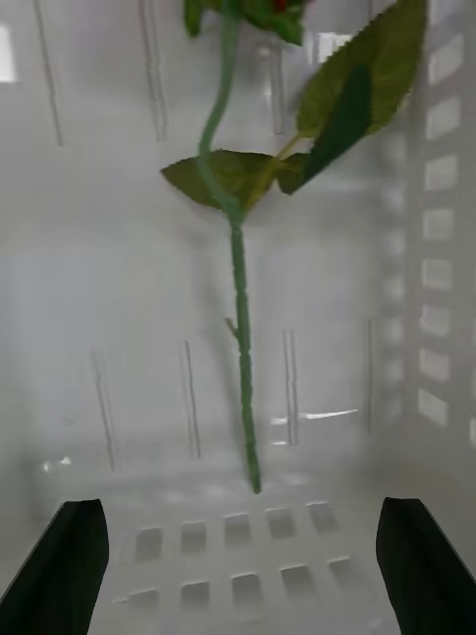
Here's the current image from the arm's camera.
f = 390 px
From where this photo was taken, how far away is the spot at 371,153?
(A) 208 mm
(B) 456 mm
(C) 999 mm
A

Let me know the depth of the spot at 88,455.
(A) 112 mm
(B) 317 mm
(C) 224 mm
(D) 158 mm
C

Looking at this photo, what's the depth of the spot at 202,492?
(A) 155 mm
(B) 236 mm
B

